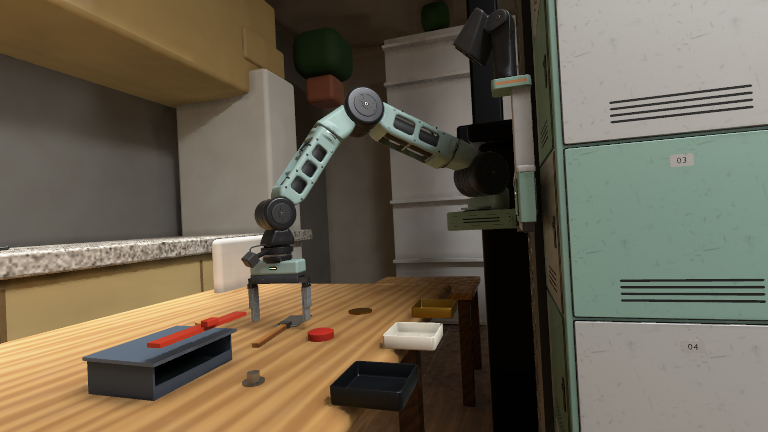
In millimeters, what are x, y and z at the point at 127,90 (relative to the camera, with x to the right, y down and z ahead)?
(-1460, -714, 2278)

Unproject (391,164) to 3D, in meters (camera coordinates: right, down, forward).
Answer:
(0.071, -0.488, 3.789)

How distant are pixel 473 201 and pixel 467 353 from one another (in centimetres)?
119.5

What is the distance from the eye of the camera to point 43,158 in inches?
76.82

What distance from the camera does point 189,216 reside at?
8.470ft

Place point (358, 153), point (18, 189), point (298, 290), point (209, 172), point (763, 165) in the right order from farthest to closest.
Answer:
point (358, 153), point (209, 172), point (18, 189), point (298, 290), point (763, 165)

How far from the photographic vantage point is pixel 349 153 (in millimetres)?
4884

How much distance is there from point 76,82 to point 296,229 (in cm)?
142.2

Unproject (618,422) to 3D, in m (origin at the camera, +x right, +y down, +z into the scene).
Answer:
(0.396, 0.348, 0.675)

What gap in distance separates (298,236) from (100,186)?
44.14 inches

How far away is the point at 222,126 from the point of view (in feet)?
8.209

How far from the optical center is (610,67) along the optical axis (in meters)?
0.676

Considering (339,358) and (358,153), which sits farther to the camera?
(358,153)

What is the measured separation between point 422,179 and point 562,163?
3009 mm

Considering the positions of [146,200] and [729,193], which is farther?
[146,200]

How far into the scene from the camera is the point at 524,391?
4.596 feet

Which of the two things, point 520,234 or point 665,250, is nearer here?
point 665,250

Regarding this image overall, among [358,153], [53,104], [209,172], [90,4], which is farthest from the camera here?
[358,153]

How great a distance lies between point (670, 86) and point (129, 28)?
1924mm

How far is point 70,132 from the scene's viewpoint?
2.079 meters

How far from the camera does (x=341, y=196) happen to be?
16.136 ft

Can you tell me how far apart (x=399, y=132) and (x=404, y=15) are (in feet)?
11.899

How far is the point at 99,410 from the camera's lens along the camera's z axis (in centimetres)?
51.9
